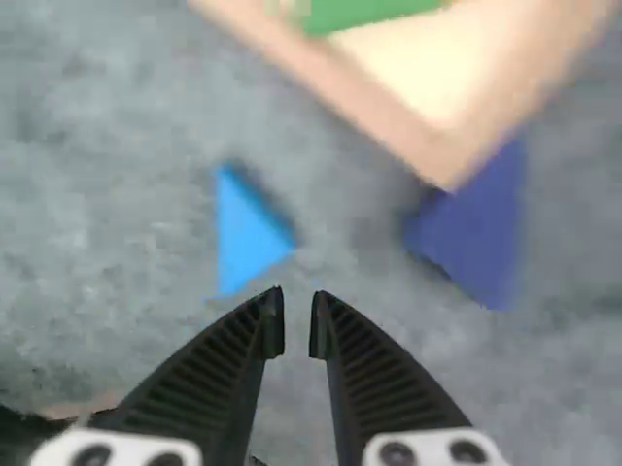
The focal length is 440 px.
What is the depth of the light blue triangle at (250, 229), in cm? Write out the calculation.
True span ~ 2.5 cm
Endpoints: (217, 230), (292, 228)
Span in pixels = sqrt((292 - 217)**2 + (230 - 228)**2) = 75 px
Distance = focal length * true span / span in pixels = 440 * 2.5 / 75 = 14.7 cm
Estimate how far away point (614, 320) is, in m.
0.162
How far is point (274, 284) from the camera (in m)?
0.160
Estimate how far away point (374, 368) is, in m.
0.096
